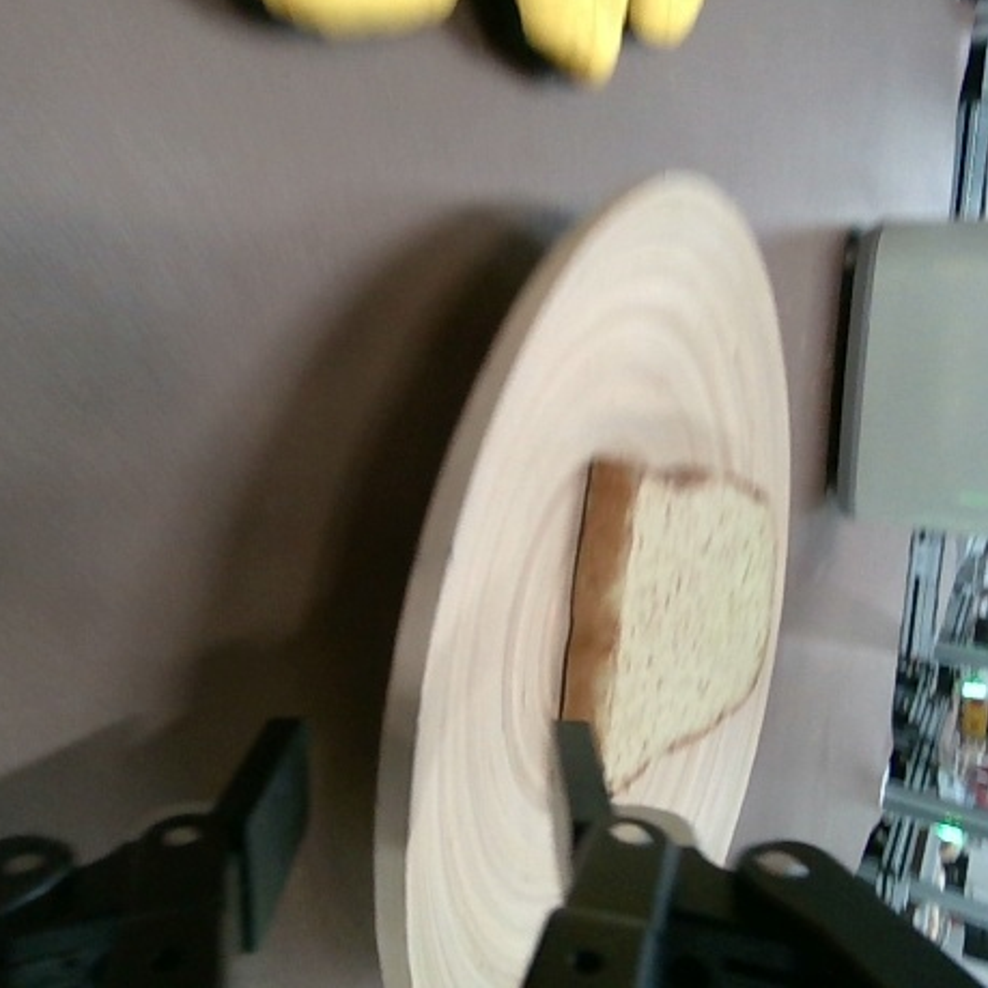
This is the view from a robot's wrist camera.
- Aligning with the bread at pixel [672, 605]. Lateral correction? Vertical correction?
A: left 8.3 cm, then up 0.2 cm
B: right 8.3 cm, then up 0.2 cm
- B: right 8.3 cm, then up 0.2 cm
